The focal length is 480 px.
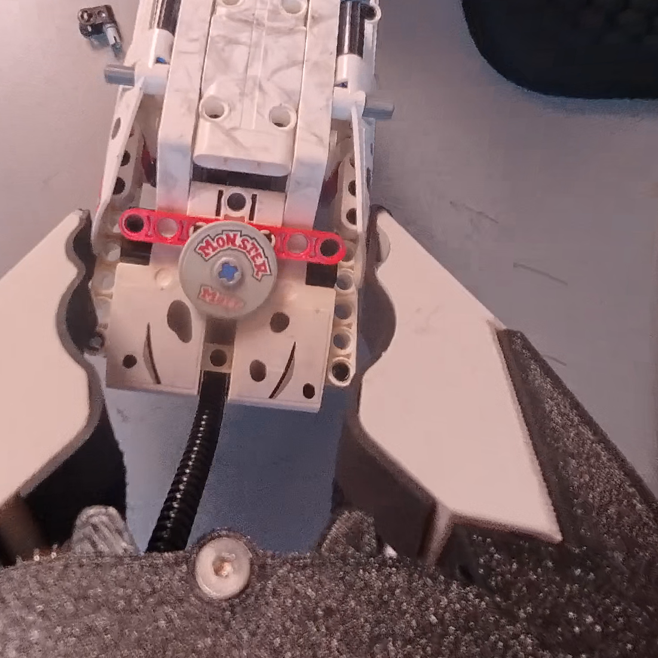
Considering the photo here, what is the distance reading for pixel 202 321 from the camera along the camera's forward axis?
0.390 feet

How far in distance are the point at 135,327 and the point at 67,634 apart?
0.079 metres

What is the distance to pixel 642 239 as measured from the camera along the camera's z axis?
27.2 centimetres

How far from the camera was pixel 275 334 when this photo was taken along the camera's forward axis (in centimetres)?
12.4

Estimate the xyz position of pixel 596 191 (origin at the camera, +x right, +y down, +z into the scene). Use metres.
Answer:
(0.129, -0.072, 0.263)

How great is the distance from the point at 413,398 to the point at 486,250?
0.175m

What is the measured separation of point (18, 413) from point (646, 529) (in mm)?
86

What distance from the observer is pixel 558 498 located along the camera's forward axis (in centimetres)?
7.4

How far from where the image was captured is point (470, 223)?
0.779 ft

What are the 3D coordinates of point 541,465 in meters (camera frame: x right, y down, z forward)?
(0.028, 0.018, 0.077)

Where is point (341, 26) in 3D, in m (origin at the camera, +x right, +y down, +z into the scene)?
(0.003, -0.079, 0.118)

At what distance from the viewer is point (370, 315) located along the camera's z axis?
11.1 cm

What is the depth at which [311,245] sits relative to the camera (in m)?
0.119

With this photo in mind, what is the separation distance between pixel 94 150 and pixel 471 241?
174 millimetres

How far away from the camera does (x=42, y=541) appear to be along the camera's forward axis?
0.063m

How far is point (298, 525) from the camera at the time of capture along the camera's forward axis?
8.15 inches
